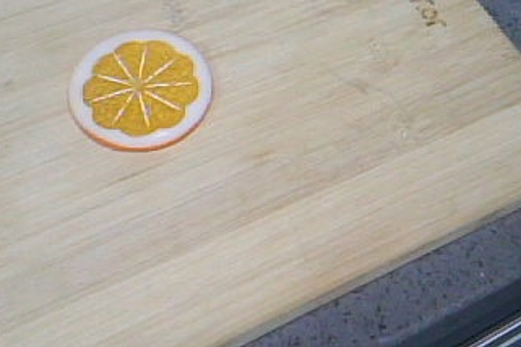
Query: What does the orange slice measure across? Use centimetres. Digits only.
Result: 5.7
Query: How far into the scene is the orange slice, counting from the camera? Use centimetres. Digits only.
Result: 32.2
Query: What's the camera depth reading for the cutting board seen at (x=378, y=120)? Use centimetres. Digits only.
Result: 32.5
